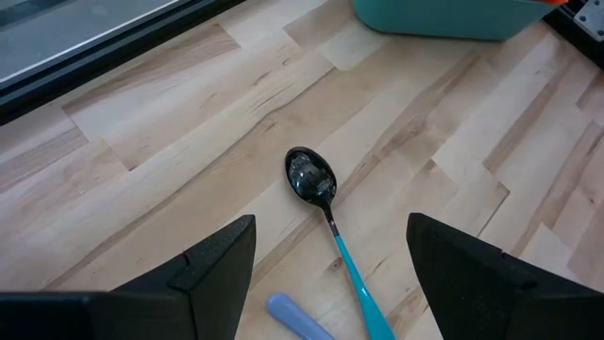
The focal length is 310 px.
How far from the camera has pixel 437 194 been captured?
31.2cm

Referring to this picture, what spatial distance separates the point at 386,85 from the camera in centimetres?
34.6

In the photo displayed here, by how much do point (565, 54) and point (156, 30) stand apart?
0.531 metres

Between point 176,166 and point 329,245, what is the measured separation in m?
0.152

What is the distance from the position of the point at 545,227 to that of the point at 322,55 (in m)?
0.306

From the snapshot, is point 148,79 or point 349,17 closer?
point 148,79

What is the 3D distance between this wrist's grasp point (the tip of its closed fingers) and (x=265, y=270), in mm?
165

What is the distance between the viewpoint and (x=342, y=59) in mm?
346

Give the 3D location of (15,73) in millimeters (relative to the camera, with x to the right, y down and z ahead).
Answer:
(-245, -84, 257)

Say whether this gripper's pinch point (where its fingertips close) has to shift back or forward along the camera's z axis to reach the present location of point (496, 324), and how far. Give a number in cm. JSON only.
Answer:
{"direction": "back", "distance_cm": 4.5}

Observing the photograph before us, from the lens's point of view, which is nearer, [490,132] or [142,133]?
[142,133]

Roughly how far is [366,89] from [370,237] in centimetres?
16.3

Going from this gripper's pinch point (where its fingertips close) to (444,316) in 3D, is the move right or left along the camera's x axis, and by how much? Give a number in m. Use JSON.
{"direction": "right", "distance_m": 0.029}

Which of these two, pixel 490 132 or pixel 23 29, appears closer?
pixel 23 29

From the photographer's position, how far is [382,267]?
0.904 ft

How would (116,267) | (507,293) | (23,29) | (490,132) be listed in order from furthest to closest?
1. (490,132)
2. (23,29)
3. (116,267)
4. (507,293)

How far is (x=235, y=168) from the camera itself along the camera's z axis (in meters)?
0.280

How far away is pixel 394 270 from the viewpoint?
0.277 metres

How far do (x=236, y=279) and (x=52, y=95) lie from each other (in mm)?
289

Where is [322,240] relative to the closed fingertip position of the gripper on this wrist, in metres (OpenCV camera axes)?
(0.006, 0.041, 0.164)

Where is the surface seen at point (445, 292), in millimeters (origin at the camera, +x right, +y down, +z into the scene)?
(38, 32, 83)

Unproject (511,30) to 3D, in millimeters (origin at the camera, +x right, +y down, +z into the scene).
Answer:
(258, -178, 379)

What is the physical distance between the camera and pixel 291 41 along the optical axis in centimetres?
34.1

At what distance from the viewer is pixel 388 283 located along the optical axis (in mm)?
272

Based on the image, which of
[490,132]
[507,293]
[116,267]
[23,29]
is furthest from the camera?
[490,132]

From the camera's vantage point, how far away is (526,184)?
1.111 ft

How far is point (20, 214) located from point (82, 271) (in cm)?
6.7
